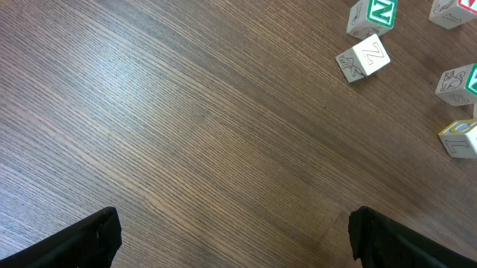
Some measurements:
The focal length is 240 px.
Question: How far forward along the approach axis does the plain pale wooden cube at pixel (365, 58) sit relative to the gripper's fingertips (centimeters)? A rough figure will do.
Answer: 16

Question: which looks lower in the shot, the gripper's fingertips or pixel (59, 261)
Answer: Pixel (59, 261).

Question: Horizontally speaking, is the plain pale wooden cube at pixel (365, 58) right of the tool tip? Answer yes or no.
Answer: Yes.

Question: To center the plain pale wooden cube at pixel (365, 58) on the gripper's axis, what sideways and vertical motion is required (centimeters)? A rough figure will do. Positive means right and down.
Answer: 12, -4

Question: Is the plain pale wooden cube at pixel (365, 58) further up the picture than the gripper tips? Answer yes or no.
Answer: Yes.

